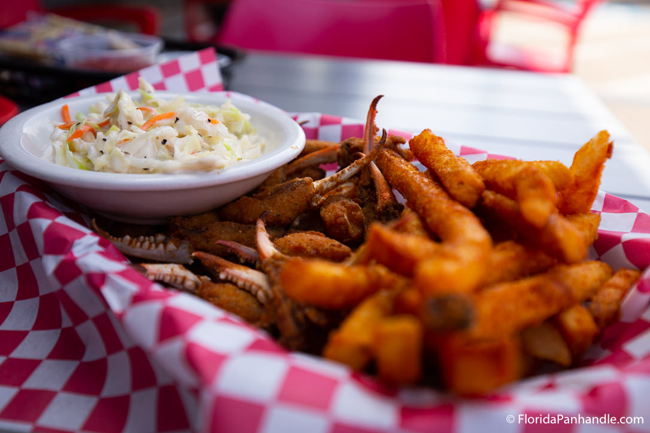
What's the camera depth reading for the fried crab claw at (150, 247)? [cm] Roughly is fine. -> 24 cm
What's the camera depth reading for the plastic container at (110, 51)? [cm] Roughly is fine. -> 47 cm
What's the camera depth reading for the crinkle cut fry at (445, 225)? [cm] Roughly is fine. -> 21 cm
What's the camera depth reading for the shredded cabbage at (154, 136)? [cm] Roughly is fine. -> 26 cm
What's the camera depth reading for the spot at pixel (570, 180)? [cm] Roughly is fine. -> 23 cm
